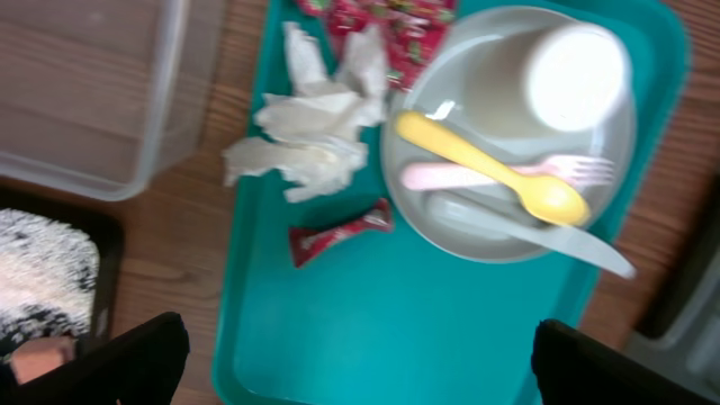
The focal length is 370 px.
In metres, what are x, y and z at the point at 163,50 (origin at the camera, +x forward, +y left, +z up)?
(0.174, 0.095, 0.074)

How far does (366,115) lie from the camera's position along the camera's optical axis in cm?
23.5

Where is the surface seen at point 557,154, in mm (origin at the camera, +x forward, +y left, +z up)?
(284, -154, 38)

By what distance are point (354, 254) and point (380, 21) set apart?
0.582 feet

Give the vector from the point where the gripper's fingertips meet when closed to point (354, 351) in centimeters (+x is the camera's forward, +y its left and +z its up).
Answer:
(23.9, 0.4, -10.2)

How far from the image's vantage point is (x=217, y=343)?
12.30 inches

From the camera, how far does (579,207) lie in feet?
0.905

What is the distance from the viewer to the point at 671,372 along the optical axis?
0.297 metres

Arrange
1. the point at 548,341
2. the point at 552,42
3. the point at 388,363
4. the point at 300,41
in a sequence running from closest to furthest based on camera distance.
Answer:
the point at 548,341 → the point at 552,42 → the point at 300,41 → the point at 388,363

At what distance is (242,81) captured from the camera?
27.4cm

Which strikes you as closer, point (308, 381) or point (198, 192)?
point (198, 192)

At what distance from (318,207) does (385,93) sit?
111mm

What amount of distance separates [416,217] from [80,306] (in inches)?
11.80

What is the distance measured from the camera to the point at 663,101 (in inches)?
10.61

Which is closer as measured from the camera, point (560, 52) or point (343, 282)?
point (560, 52)

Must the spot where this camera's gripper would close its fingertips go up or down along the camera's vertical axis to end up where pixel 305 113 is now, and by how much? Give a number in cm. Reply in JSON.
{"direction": "up", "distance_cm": 9.1}

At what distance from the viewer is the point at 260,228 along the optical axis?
0.985ft

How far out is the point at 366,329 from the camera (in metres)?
0.328

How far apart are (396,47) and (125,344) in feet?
0.724

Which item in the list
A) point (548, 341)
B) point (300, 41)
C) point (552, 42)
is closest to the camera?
point (548, 341)

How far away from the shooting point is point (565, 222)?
28.0 cm

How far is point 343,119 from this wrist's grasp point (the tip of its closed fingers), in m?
0.167

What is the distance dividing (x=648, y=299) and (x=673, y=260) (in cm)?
4.2

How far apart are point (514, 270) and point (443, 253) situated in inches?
2.59

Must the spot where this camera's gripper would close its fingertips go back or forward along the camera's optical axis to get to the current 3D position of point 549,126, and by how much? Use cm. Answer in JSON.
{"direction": "forward", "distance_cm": 10.7}

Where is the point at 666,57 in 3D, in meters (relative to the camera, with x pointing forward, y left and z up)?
(0.266, -0.225, 0.107)

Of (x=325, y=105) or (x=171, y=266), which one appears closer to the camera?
(x=325, y=105)
